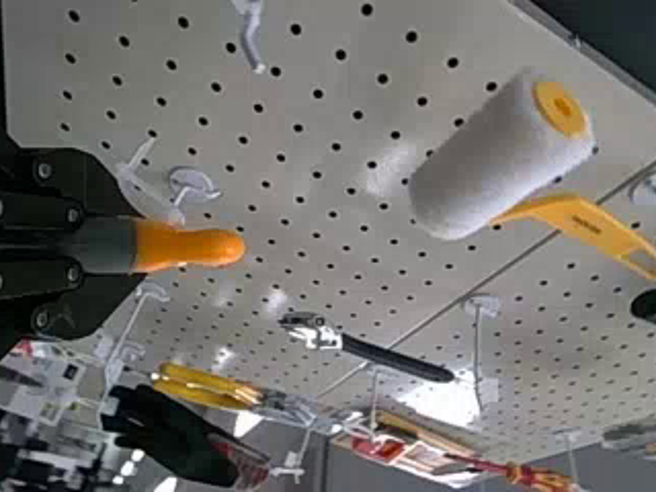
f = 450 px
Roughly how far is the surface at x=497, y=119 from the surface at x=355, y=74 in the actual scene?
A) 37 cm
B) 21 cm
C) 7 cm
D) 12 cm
D)

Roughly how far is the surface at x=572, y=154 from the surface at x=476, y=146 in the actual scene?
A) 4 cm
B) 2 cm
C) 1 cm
A)

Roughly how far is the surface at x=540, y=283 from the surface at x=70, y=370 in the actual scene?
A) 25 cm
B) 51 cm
B)

